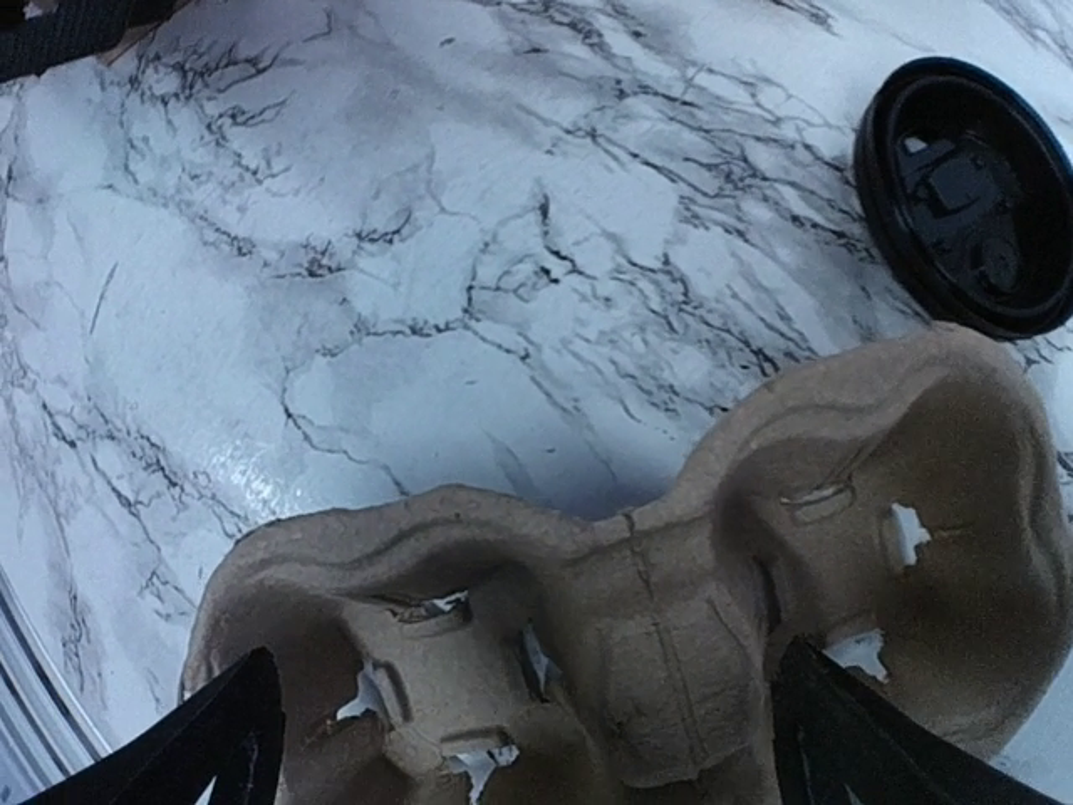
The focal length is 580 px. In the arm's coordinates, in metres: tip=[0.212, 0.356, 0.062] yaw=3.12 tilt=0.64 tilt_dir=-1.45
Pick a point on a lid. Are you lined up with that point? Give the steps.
Lid: at (963, 171)
Where the gripper would land if it went straight down: (543, 644)
Offset right in the picture ≈ 0.136 m
Offset up in the picture ≈ 0.127 m
Picture right, in the arm's axes = (cos(yaw), sin(yaw)) = (cos(3.12), sin(3.12)) = (-1.000, 0.022)
Picture up, in the arm's axes = (-sin(yaw), cos(yaw)) = (-0.022, -1.000)
Move = offset right · picture right + offset up · picture up = 0.136 · (-1.000, 0.022) + 0.127 · (-0.022, -1.000) = (-0.139, -0.124) m
Target = tip + move = (0.212, 0.356) + (-0.139, -0.124) = (0.073, 0.232) m
Length of the move = √((-0.139)² + (-0.124)²) = 0.186 m
Lined up (within 0.02 m)? 0.186 ≥ 0.02, so no
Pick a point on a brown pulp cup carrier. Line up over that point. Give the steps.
Brown pulp cup carrier: at (664, 607)
Where the gripper would land if it went straight down: (543, 644)
Offset right in the picture ≈ 0.023 m
Offset up in the picture ≈ 0.016 m
Picture right, in the arm's axes = (cos(yaw), sin(yaw)) = (cos(3.12), sin(3.12)) = (-1.000, 0.022)
Picture up, in the arm's axes = (-sin(yaw), cos(yaw)) = (-0.022, -1.000)
Move = offset right · picture right + offset up · picture up = 0.023 · (-1.000, 0.022) + 0.016 · (-0.022, -1.000) = (-0.023, -0.015) m
Target = tip + move = (0.212, 0.356) + (-0.023, -0.015) = (0.189, 0.341) m
Length of the move = √((-0.023)² + (-0.015)²) = 0.027 m
Lined up already (within 0.02 m)? 0.027 ≥ 0.02, so no
